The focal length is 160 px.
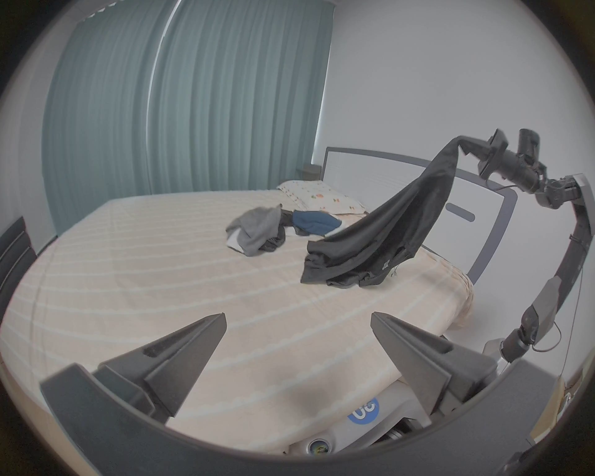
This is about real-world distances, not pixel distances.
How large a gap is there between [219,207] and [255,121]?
3.280 feet

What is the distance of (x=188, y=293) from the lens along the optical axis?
1.121 ft

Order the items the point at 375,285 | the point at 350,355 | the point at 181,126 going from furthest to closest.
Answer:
the point at 181,126 > the point at 375,285 > the point at 350,355

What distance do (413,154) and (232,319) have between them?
108.6 centimetres

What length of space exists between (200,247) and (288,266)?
0.32 m

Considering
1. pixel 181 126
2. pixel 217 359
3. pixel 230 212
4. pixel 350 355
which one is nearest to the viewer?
pixel 217 359

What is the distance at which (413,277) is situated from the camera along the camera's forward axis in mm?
512

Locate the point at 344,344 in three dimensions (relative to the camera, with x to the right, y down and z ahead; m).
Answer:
(0.100, 0.223, 0.288)

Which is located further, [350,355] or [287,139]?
[287,139]

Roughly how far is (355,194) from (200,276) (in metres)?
1.12

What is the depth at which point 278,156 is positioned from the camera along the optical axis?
5.177 feet

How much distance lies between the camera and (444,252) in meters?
0.60

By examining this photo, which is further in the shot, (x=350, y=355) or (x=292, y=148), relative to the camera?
(x=292, y=148)

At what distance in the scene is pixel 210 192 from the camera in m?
1.15

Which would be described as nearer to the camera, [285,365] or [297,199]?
[285,365]

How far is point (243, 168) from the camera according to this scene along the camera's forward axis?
1.45m

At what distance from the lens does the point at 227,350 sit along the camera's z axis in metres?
0.25

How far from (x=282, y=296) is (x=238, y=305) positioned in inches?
4.40

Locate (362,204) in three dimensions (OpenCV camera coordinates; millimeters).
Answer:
(461, -231, 1066)

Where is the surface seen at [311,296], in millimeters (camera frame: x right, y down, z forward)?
(39, 154, 403)

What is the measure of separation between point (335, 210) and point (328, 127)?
39.70 inches

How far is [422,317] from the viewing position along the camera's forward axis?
350 mm

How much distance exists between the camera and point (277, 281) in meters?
0.44
